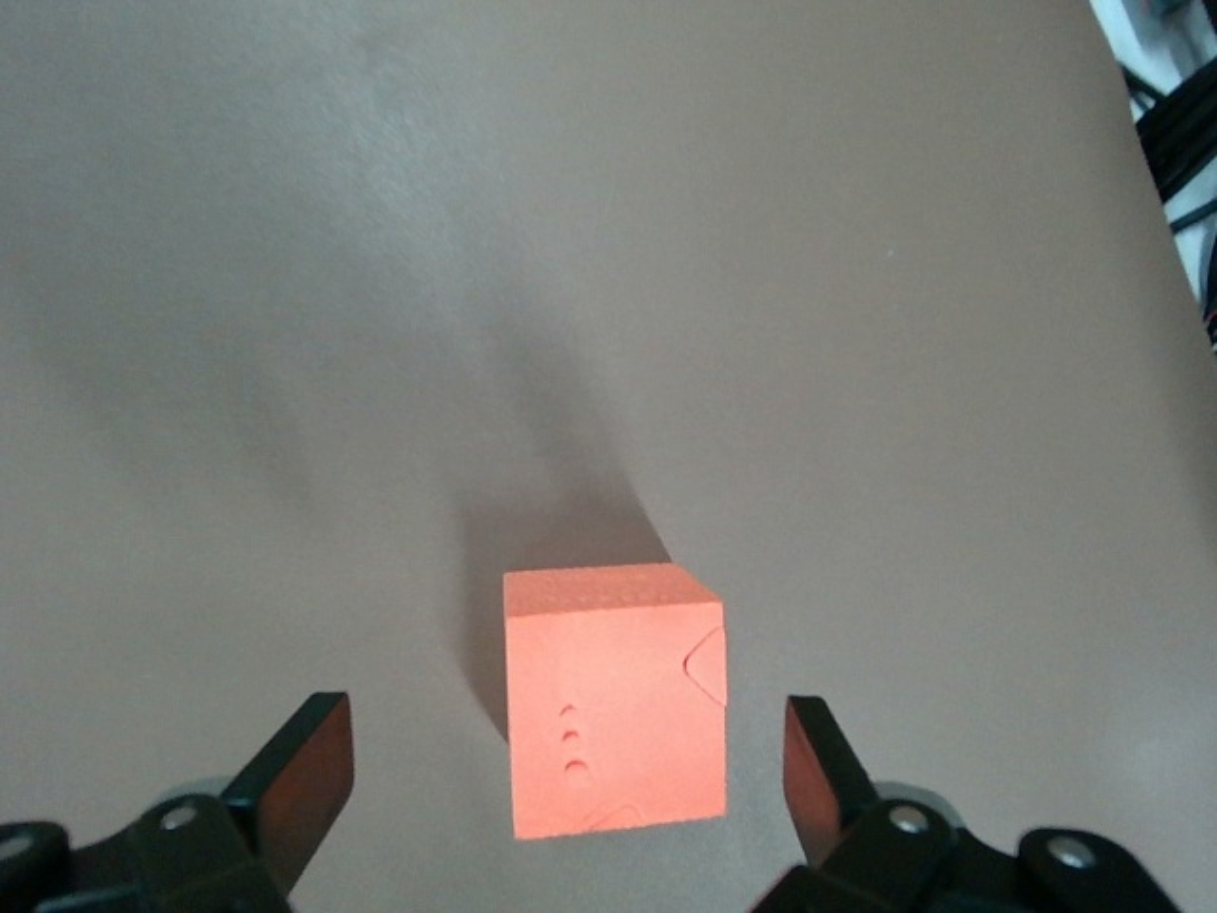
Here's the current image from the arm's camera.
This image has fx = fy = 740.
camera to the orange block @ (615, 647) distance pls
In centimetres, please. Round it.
20 centimetres.
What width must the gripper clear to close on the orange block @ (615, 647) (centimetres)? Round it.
6 centimetres.
